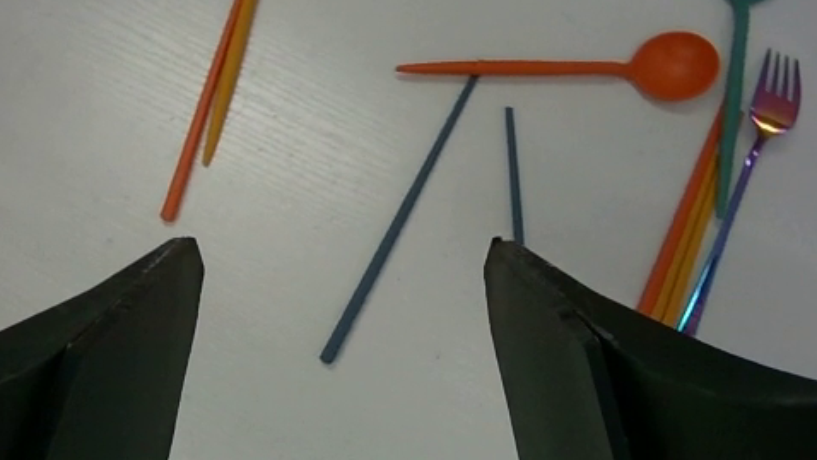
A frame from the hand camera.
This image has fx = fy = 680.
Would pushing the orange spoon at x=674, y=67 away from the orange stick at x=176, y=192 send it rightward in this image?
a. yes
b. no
a

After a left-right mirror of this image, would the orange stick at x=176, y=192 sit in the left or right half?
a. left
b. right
b

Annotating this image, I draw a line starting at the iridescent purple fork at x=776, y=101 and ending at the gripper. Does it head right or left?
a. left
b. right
a

